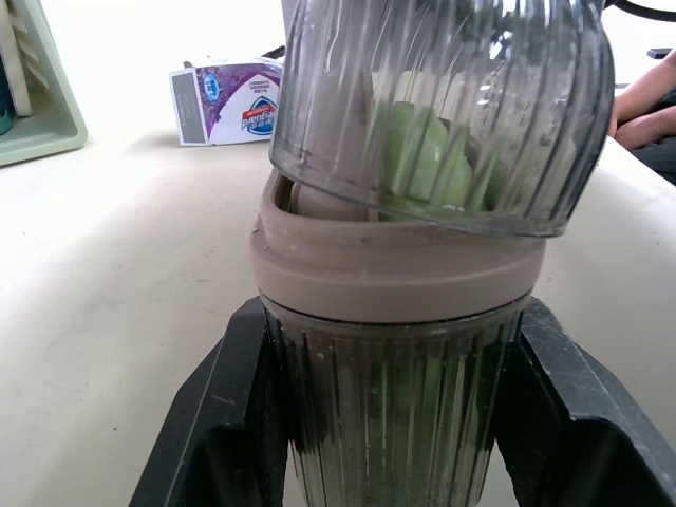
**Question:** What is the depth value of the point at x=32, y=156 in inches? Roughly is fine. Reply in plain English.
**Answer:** From the lens, the point at x=32, y=156 is about 13 inches away.

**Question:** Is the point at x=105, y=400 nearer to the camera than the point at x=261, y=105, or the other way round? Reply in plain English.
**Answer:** Of the two, the point at x=261, y=105 and the point at x=105, y=400, the one nearest the camera is the point at x=105, y=400.

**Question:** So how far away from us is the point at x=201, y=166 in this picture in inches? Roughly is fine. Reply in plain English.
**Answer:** The distance from the camera to the point at x=201, y=166 comes out to 12 inches.

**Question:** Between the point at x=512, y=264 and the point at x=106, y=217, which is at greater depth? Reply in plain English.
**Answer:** Comparing how far the point at x=512, y=264 and the point at x=106, y=217 are from the camera, the farther is the point at x=106, y=217.

